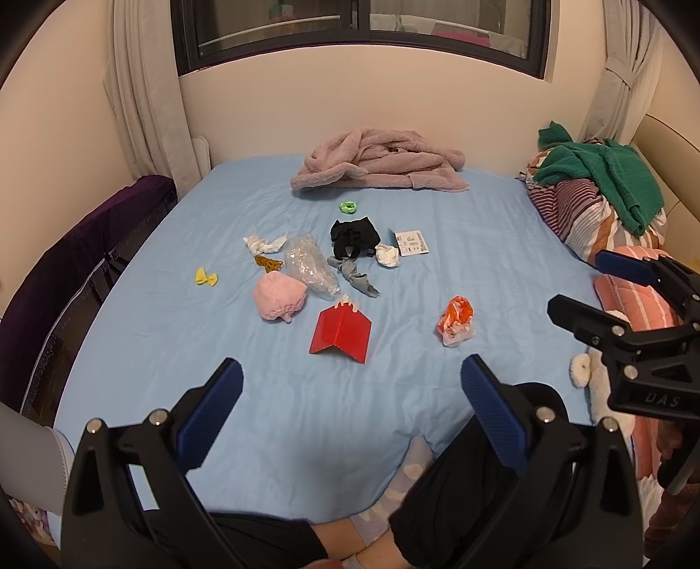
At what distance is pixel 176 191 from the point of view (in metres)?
1.00

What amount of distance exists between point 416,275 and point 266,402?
0.41 m

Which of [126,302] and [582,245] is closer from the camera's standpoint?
[126,302]

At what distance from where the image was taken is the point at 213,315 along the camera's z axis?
1.721 ft

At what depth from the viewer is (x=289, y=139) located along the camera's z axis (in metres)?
1.01

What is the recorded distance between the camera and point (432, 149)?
0.86m

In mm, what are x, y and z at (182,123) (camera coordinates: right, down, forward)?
(-731, -694, 829)

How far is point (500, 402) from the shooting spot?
78mm

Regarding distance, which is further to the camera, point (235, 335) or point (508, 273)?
point (508, 273)

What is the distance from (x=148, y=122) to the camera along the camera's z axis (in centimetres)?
74.4

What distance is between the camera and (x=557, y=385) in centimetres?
39.9

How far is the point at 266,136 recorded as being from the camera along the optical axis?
3.291ft

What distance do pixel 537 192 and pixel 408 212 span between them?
0.54 meters

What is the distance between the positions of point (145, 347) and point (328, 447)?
0.46 metres

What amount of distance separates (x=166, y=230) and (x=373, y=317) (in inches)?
29.99

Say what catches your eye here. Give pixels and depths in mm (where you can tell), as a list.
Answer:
- clear crushed plastic bag (308, 267)
- printed paper tag (412, 243): 660 mm
- green towel (613, 179)
- dark-framed window (362, 31)
- pink knitted hat (280, 300): 480 mm
- grey sock (357, 275): 564 mm

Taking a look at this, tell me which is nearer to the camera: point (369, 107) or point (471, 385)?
point (471, 385)

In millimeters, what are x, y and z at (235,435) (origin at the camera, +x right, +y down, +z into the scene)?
(-196, 252, 370)
